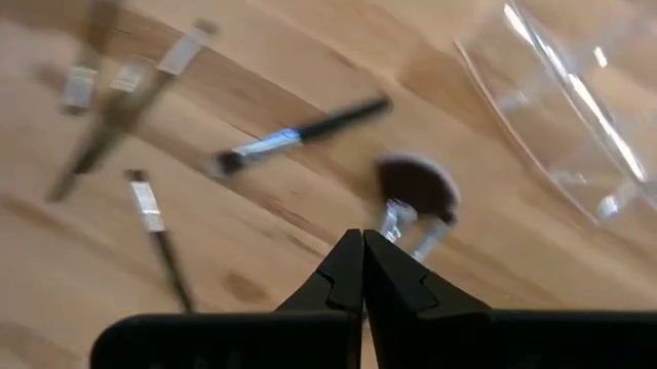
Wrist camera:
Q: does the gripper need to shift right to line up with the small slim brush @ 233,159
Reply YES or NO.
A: NO
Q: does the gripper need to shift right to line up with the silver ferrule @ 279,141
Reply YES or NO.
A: NO
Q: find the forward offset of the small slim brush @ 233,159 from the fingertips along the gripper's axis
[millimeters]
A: Approx. 142 mm
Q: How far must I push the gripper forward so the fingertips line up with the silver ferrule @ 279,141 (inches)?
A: Approx. 5.8 in
